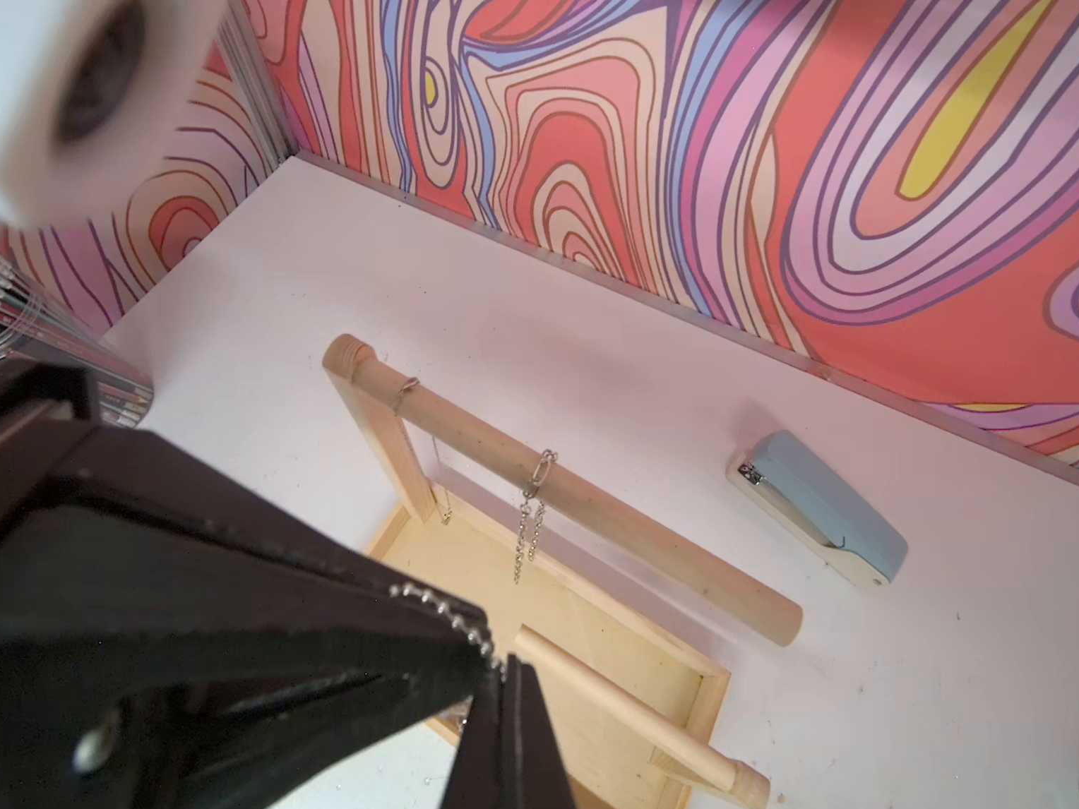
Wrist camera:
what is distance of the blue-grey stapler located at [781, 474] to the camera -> 42.1 cm.
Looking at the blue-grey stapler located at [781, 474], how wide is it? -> 6.2 cm.
